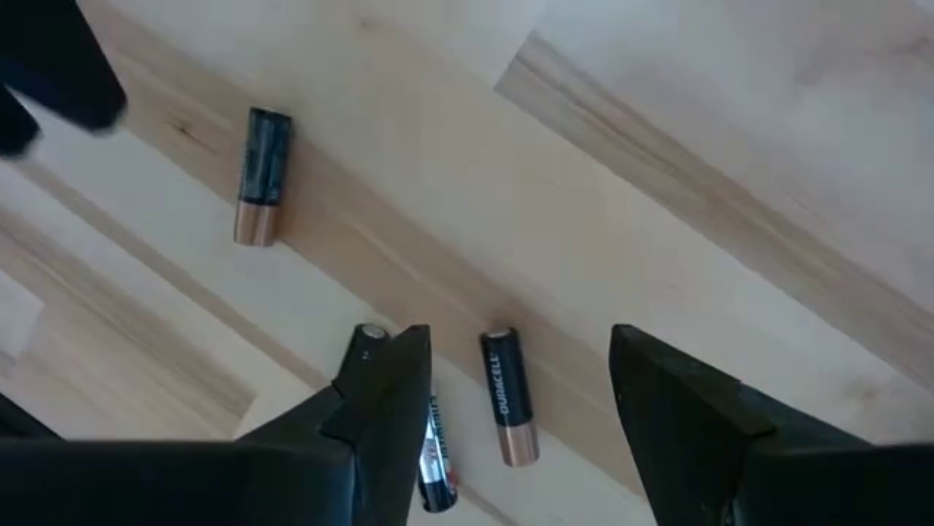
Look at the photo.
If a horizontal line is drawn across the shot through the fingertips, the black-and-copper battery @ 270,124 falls above it.
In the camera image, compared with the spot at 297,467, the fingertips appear higher.
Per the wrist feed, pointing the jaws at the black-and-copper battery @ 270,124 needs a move up.
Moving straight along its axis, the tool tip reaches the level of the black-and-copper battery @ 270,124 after 7.8 cm.
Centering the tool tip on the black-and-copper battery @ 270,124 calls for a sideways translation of 8.2 cm to the left.
